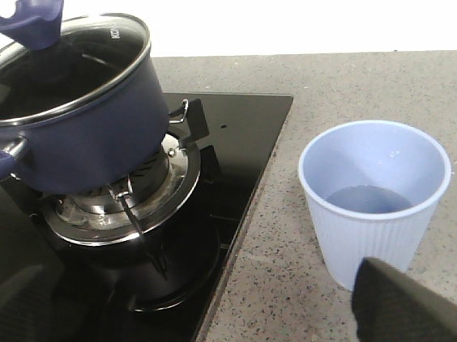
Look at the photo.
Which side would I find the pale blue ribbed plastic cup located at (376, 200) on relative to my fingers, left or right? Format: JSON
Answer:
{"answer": "right"}
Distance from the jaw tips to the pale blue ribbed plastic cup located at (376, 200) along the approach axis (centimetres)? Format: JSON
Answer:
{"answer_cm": 16.5}
